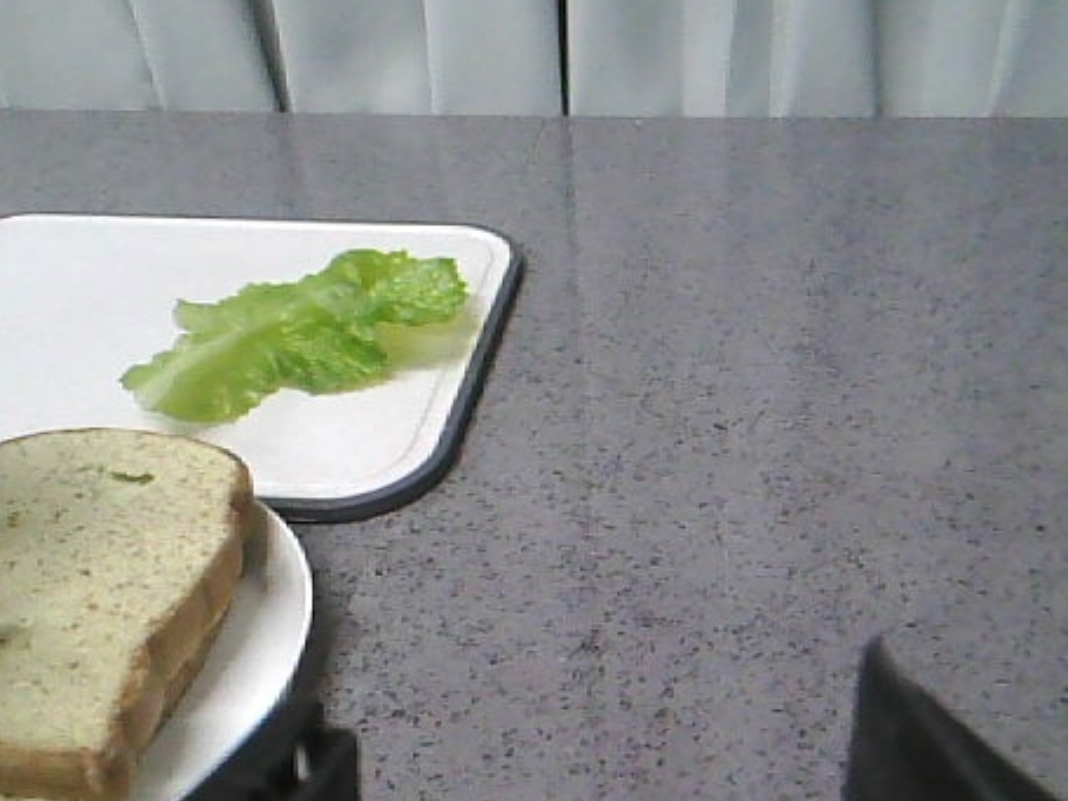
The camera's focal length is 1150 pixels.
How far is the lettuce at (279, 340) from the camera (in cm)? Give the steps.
Real span ≈ 14.9 cm
Edge pixels: (125, 387), (463, 286)
Span in the image = √((463 − 125)² + (387 − 286)²) = 353 px
Distance = focal length × real span ÷ span in the image = 1150 × 14.9 ÷ 353 = 48.5 cm
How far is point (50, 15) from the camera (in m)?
0.782
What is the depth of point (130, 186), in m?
0.705
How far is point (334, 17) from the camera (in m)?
0.770
